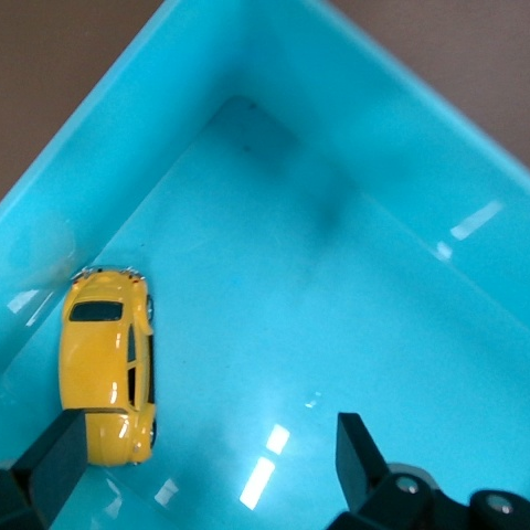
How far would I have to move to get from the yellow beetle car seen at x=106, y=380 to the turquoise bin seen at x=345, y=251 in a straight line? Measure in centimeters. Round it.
About 15cm
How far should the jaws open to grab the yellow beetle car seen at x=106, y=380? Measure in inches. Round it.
About 2in
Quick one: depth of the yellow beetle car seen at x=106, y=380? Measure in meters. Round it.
About 0.22m
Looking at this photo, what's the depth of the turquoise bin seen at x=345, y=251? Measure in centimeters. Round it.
About 25cm
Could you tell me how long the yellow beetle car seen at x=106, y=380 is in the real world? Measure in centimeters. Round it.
About 11cm
